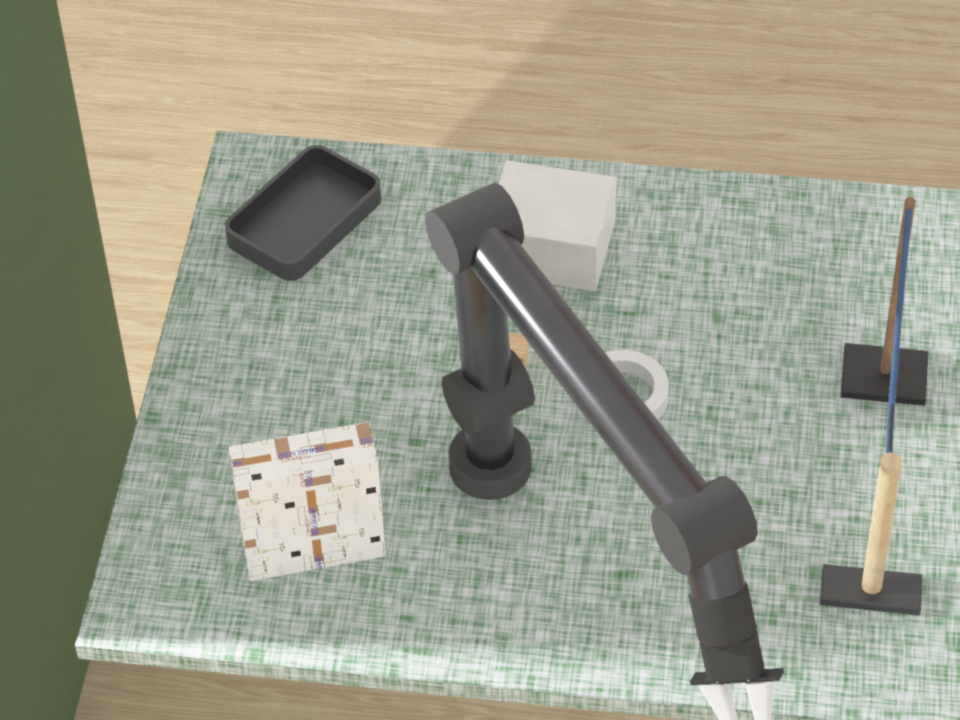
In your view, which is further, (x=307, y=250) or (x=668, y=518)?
(x=307, y=250)

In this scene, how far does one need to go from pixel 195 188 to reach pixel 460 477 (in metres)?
1.526

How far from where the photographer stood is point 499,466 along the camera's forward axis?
3120mm

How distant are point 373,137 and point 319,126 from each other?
9.8 centimetres

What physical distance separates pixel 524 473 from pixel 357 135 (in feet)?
5.151

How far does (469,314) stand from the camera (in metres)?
2.929

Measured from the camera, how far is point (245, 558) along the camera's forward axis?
309.0 cm

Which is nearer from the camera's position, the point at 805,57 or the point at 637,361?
the point at 637,361

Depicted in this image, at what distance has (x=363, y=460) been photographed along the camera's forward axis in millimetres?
2946

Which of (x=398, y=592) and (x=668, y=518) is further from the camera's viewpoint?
(x=398, y=592)

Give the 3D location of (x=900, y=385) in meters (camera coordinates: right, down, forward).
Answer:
(0.507, 0.031, 3.216)

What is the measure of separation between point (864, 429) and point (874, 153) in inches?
56.07

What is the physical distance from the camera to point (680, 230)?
3.407 metres

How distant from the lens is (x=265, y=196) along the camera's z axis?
3435mm

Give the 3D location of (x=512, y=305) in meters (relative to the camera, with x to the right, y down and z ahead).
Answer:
(0.034, -0.057, 2.807)

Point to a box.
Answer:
(563,220)

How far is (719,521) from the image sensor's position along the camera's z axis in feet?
8.758

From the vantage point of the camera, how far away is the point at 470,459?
3125 millimetres
